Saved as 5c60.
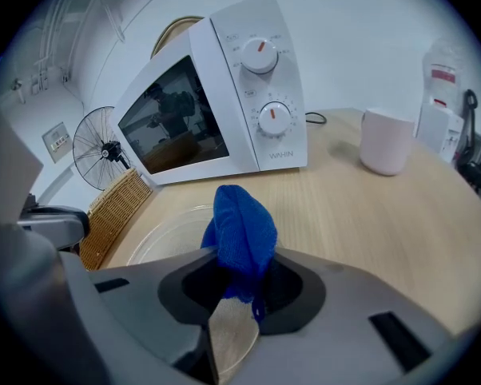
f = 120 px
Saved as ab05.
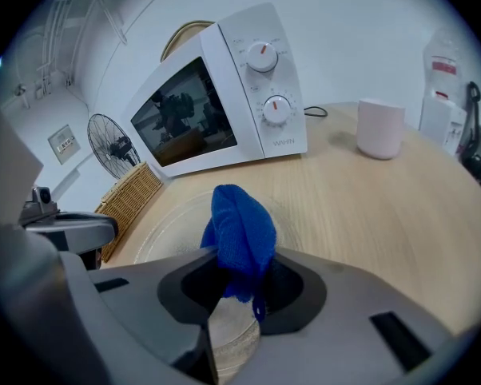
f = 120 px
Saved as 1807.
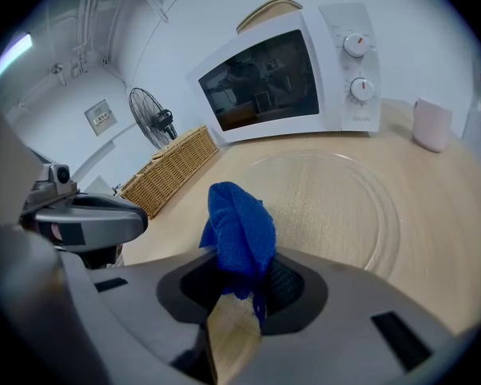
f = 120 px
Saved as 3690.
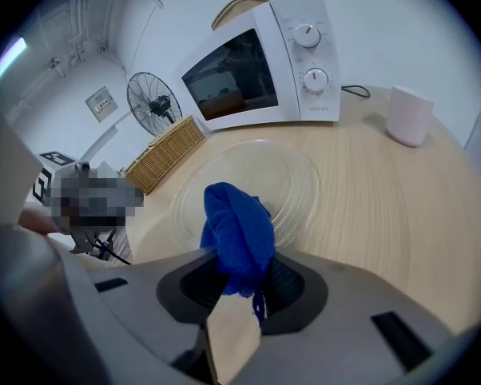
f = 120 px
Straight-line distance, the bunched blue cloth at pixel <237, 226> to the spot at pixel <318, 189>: 0.114 m.
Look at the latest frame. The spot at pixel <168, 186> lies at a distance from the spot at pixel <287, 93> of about 0.362 m.
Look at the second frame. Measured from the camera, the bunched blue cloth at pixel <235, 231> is 0.092 m away.
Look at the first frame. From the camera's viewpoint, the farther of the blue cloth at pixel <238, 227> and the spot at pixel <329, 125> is the spot at pixel <329, 125>.
